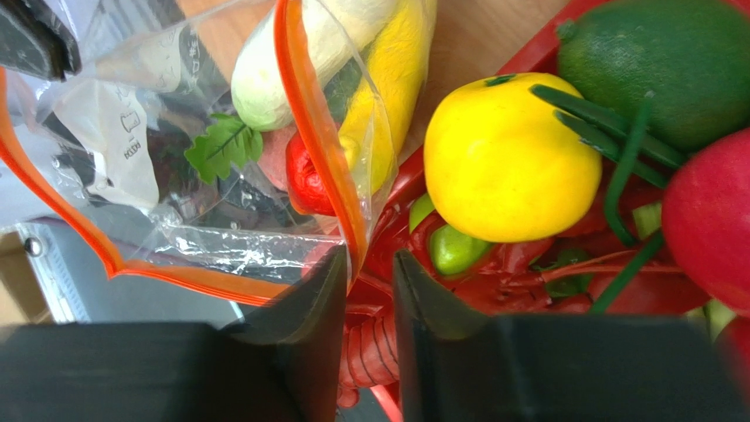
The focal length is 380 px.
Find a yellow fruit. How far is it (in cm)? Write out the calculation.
Pixel: (511, 167)
Edges: (425, 169), (592, 149)
Size in pixels = sqrt((592 - 425)^2 + (169 - 149)^2) = 168 px
Real size: about 7.1 cm
Distance = focal length * real size / size in pixels = 380 * 7.1 / 168 = 16.1 cm
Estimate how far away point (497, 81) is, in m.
0.16
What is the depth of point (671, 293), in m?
0.19
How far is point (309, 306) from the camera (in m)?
0.09
